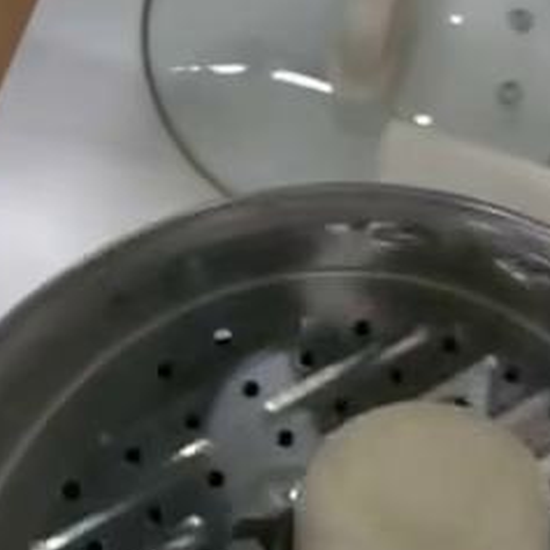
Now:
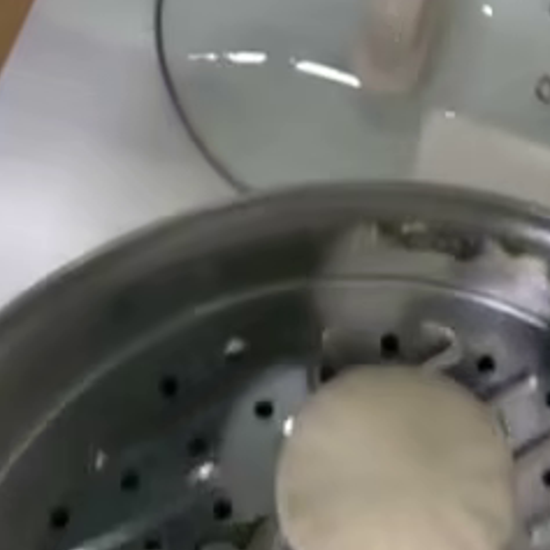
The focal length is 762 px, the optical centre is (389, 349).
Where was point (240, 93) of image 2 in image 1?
[223, 103]
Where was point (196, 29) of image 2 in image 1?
[181, 42]
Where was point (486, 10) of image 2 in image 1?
[454, 19]
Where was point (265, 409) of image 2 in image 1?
[252, 389]
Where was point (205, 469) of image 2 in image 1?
[199, 443]
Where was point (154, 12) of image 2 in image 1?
[140, 30]
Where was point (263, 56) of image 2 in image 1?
[243, 67]
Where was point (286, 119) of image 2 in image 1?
[267, 127]
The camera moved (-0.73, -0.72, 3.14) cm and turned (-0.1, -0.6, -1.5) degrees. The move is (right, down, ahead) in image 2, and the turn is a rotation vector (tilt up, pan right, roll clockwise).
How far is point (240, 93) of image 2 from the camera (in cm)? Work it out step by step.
In image 1: (223, 103)
Lens distortion: small
With the camera's turn undone = (223, 103) rotated by (0.1, 0.6, 1.5) degrees = (238, 98)
Disparity in y = 98 - 93 = 5 px, too small to triangulate
Depth ~ 44.0 cm
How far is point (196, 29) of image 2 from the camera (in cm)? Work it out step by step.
In image 1: (181, 42)
Lens distortion: small
With the camera's turn undone = (181, 42) rotated by (0.1, 0.6, 1.5) degrees = (198, 36)
Disparity in y = 36 - 29 = 7 px, too small to triangulate
Depth ~ 44.5 cm
